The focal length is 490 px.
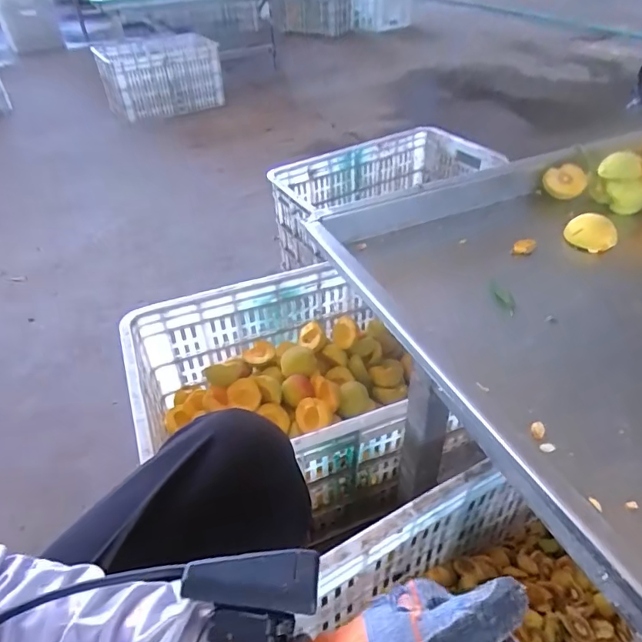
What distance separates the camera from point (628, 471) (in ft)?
1.36

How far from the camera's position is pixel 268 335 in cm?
90.2

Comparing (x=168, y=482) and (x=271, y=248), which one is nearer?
(x=168, y=482)

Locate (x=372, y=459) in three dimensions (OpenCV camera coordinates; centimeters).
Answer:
(7.4, 19.9, 69.7)

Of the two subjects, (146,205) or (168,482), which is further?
(146,205)

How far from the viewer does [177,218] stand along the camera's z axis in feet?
4.70

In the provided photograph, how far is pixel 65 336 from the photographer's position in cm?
108.4

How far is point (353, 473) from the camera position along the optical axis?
681 mm

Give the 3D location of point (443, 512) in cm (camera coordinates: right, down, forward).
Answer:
(13.8, 21.5, 54.7)

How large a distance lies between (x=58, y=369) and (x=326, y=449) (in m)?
0.69

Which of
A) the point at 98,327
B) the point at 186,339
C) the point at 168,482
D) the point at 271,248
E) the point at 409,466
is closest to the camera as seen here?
the point at 168,482

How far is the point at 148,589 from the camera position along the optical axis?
0.28 meters

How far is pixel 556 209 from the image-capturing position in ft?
2.50

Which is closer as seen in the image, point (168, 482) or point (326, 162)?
point (168, 482)

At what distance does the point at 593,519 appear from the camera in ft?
1.09

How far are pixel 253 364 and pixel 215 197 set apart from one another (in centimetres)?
79.0

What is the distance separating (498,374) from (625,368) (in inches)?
5.25

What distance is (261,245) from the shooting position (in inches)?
55.81

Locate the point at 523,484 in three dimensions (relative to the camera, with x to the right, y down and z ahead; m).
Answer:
(0.179, 0.145, 0.431)

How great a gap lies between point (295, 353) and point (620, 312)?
499 mm

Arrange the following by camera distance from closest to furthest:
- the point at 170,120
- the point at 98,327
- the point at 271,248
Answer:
the point at 98,327, the point at 271,248, the point at 170,120

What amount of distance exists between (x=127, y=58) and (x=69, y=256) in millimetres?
1000

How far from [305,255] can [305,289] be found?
13.21 inches
